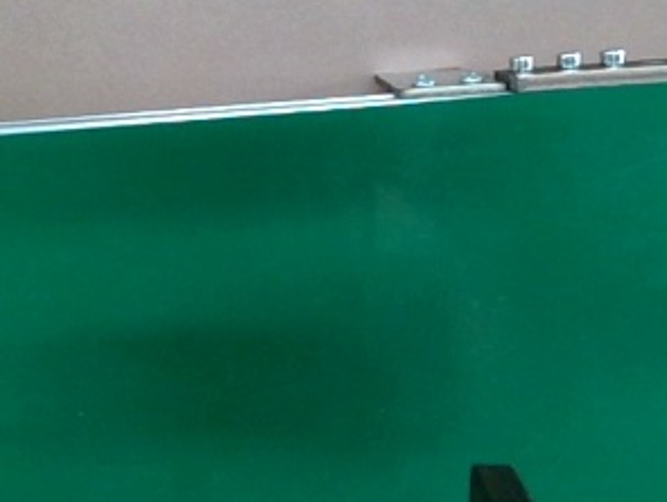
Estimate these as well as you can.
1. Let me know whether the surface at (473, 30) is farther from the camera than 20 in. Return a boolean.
False
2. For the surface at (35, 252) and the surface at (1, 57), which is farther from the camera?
The surface at (1, 57).
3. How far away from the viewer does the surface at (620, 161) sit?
11.0 in.
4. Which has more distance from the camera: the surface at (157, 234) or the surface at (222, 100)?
The surface at (222, 100).
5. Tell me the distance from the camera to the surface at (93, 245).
11.0 in.
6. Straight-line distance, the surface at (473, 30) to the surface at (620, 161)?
3.4 in.
